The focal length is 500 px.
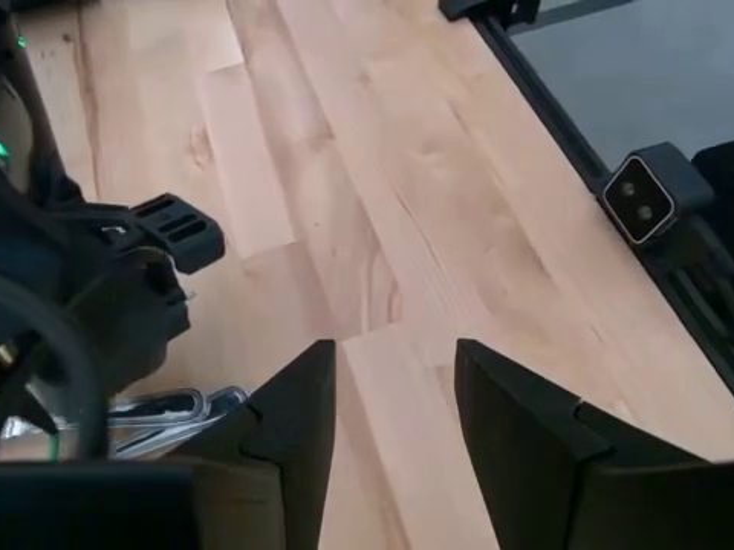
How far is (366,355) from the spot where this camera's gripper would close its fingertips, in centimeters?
19.2

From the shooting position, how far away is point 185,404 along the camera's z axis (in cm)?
28.3

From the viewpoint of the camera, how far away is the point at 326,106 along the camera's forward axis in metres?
0.40

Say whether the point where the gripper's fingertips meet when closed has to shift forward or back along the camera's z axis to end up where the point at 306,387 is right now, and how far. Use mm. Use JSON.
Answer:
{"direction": "back", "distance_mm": 30}

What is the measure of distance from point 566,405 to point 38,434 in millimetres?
316

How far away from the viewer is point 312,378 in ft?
0.27

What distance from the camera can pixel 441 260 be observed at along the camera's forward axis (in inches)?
12.87

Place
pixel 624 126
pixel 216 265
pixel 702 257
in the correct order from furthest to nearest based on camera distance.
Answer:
1. pixel 624 126
2. pixel 216 265
3. pixel 702 257

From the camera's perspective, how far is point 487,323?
1.002 ft

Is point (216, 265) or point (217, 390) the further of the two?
point (216, 265)

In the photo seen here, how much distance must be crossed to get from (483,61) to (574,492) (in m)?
0.41

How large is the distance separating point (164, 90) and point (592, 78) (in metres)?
1.51

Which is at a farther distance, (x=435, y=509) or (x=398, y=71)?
(x=398, y=71)

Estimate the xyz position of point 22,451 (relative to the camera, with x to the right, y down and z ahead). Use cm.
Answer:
(-20.2, 10.4, 28.1)

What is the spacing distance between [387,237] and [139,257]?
0.18 m

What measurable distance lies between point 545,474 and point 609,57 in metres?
1.85

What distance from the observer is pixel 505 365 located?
0.09 meters

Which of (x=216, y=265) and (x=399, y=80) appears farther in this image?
(x=399, y=80)

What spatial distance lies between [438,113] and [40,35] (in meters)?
0.39

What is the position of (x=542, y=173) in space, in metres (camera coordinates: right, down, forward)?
(0.124, -0.072, 0.356)

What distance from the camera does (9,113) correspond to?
0.13 metres

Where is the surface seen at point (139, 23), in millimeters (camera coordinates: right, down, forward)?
(-214, -237, 458)

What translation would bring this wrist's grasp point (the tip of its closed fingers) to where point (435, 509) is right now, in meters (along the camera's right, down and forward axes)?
(0.029, 0.103, 0.149)

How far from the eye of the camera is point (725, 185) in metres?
0.35

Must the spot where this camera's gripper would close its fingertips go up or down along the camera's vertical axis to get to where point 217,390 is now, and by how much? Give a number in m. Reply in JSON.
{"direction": "down", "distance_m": 0.049}

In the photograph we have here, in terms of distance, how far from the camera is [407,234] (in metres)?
0.34

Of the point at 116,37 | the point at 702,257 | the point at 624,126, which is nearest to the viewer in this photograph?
the point at 702,257
